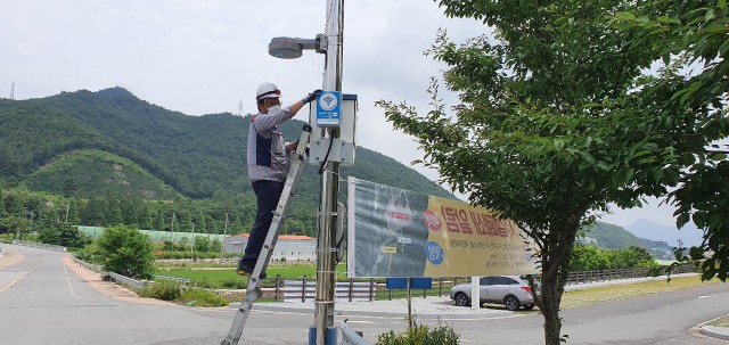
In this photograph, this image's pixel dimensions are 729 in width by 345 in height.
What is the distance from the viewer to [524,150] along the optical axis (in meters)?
3.94

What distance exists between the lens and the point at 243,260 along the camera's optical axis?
15.3 feet

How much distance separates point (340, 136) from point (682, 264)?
2.66 meters

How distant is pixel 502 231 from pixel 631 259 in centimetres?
4968

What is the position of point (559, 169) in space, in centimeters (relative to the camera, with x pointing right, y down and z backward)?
(131, -2, -361)

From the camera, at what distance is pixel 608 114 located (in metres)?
3.96

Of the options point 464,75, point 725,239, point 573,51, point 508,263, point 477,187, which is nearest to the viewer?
point 725,239

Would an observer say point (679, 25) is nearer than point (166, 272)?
Yes

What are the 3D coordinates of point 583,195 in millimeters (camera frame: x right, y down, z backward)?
(2389, 248, -5879)

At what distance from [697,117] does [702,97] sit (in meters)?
0.34

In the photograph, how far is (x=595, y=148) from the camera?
3.53 m

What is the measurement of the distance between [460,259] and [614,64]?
5072 mm

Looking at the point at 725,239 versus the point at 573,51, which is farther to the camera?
the point at 573,51

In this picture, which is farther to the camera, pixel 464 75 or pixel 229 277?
pixel 229 277

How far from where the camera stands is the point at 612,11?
217 inches

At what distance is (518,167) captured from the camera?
6.05m

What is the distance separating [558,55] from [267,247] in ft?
13.4

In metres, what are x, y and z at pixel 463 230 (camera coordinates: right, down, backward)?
(1.79, 1.05, -9.78)

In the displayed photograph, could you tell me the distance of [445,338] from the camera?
28.0 ft

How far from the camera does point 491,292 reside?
2519 cm

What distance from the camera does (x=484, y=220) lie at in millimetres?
10062

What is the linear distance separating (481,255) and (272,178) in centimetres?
620

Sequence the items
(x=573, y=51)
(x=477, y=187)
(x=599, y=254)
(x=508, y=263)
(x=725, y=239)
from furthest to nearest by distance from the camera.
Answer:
(x=599, y=254) > (x=508, y=263) > (x=477, y=187) > (x=573, y=51) > (x=725, y=239)
